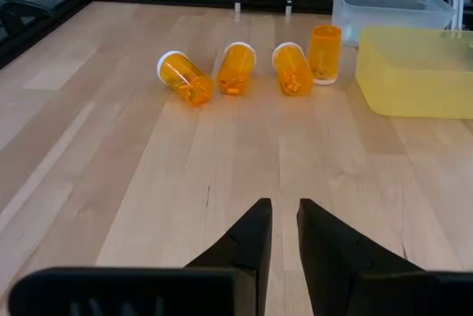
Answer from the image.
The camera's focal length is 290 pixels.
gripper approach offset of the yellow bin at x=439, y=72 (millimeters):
234
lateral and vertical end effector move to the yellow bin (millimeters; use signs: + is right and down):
+188, -42
